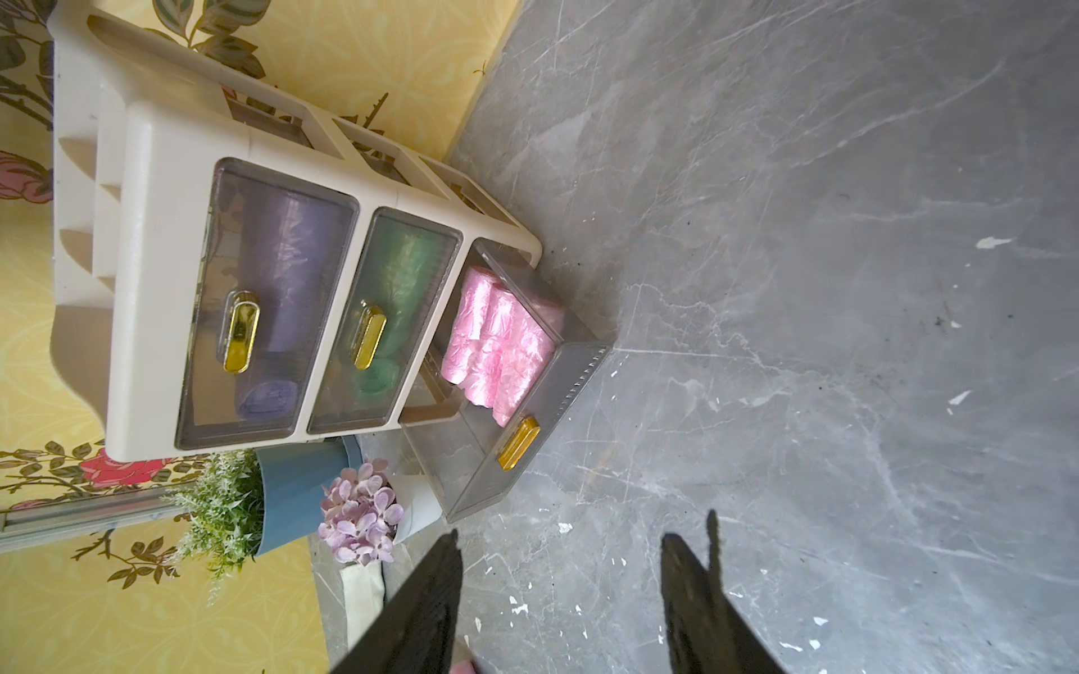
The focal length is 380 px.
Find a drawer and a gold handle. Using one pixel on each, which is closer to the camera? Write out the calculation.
Drawer: at (279, 223), depth ≈ 21.5 cm
Gold handle: at (526, 433), depth ≈ 28.0 cm
Compare the depths: 21.5 < 28.0
Closer: drawer
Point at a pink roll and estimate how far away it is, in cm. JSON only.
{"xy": [466, 345], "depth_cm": 34.5}
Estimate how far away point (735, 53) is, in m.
0.252
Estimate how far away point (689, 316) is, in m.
0.263
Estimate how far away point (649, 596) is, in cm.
27.2
